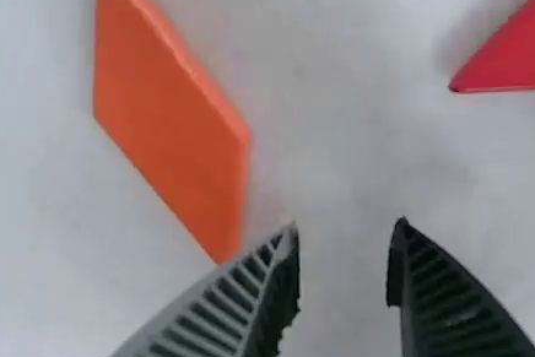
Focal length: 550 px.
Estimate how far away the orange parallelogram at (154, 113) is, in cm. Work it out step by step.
Real span ≈ 2.8 cm
Endpoints: (116, 143), (207, 74)
Span in the image = √((207 − 116)² + (143 − 74)²) = 114 px
Distance = focal length × real span / span in the image = 550 × 2.8 / 114 = 13.5 cm
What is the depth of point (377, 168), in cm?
13.3
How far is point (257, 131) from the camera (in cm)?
13.1
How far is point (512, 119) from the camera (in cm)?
12.9
